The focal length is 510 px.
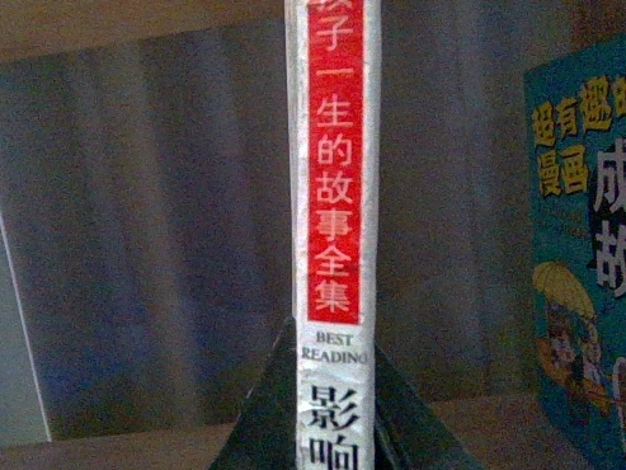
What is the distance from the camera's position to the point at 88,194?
506 millimetres

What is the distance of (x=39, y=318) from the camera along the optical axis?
1.716ft

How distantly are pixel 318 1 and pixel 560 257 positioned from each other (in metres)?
0.321

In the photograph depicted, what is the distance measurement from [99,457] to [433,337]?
333 millimetres

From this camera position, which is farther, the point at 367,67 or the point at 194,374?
the point at 194,374

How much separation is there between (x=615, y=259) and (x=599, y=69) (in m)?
0.100

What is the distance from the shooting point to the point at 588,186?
0.973 ft

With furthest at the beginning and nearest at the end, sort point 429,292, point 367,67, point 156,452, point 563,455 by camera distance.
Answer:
point 429,292 → point 156,452 → point 563,455 → point 367,67

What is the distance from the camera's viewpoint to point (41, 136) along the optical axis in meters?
0.488

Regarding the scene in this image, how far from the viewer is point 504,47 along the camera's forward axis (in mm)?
451

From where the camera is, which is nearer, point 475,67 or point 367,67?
point 367,67

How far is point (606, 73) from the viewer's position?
10.53 inches

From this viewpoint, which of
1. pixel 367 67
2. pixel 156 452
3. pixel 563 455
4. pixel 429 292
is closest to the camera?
pixel 367 67

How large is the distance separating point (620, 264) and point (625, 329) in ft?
0.112

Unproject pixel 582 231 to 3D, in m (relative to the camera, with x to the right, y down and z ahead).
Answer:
(0.158, -0.002, 0.308)

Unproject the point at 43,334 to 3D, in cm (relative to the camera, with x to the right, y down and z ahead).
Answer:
(-29.1, 10.8, 52.6)

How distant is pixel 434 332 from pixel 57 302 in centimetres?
39.6

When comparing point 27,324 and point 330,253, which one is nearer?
point 330,253

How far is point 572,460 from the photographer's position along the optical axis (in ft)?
1.122

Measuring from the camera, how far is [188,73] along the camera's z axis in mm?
477

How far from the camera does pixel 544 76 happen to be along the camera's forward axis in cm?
33.3

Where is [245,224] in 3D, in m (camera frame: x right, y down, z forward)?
(-0.069, -0.011, 0.512)

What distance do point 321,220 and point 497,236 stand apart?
1.533ft
